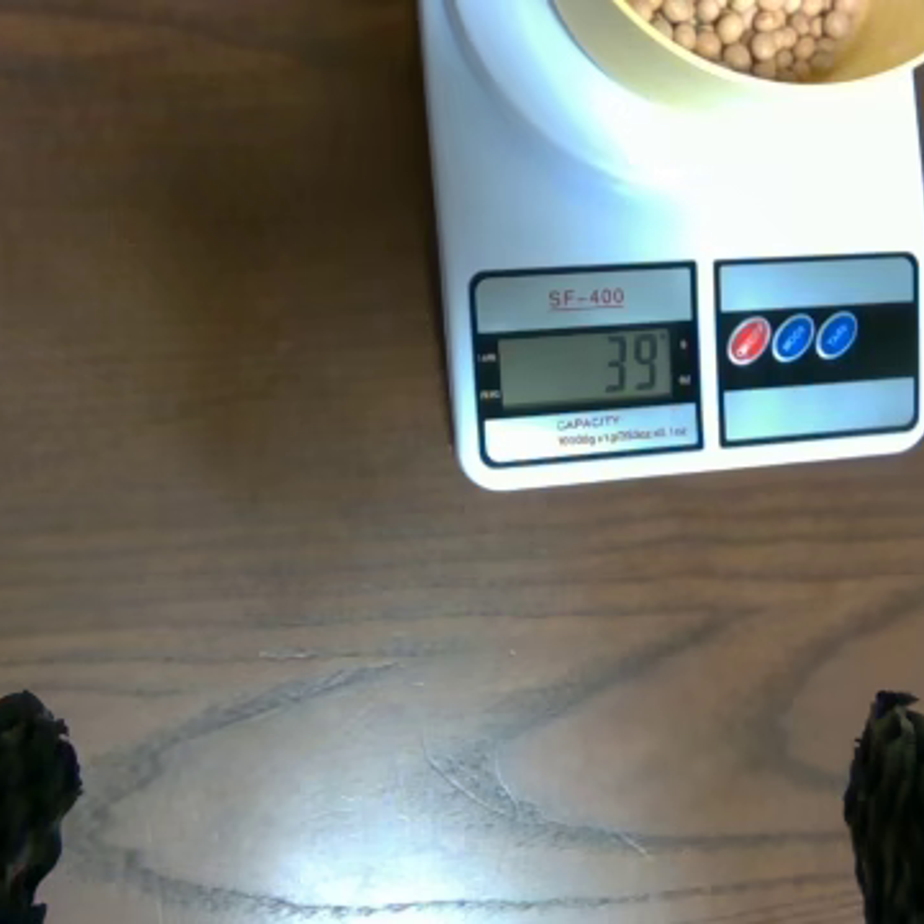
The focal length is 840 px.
### Determine the displacement, expressed in the gripper frame, that brings the fingertips to the white scale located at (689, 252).
Right 0.064 metres, up 0.020 metres, forward 0.175 metres

### Does the display lie on the left-hand or right-hand side of the gripper?
Right

### How far past the fingertips, in the pointing direction, is the display?
Approx. 0.159 metres

